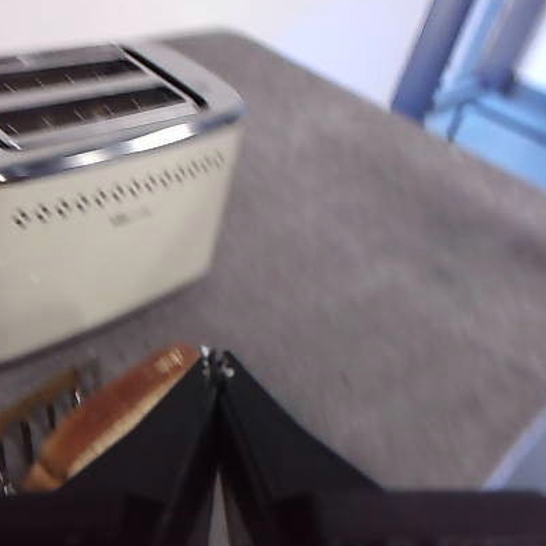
If the gripper must move toward the toaster, should it shift right or left in the camera image? -> left
Facing the same way as the lens, would the toaster be off to your right or left? -> left
